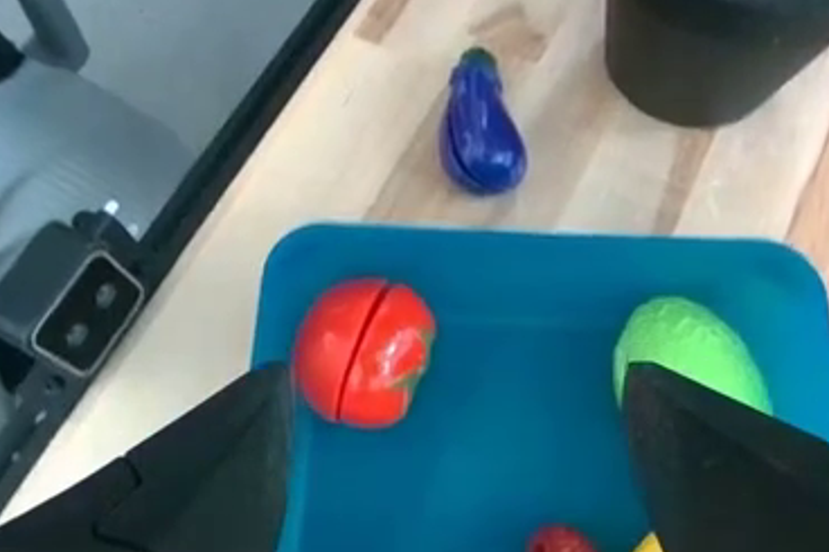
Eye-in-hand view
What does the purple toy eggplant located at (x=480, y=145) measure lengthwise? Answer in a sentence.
The longest visible dimension of the purple toy eggplant located at (x=480, y=145) is 0.060 m.
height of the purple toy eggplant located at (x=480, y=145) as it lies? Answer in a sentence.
As it sits, the purple toy eggplant located at (x=480, y=145) is 0.029 m tall.
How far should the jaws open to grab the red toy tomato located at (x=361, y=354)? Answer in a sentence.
The true width of the red toy tomato located at (x=361, y=354) is 0.046 m.
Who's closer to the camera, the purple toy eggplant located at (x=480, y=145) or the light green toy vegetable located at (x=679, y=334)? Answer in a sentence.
Of the purple toy eggplant located at (x=480, y=145) and the light green toy vegetable located at (x=679, y=334), nearest the camera position is the light green toy vegetable.
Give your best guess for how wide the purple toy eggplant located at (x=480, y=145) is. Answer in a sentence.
The width of the purple toy eggplant located at (x=480, y=145) is 0.031 m.
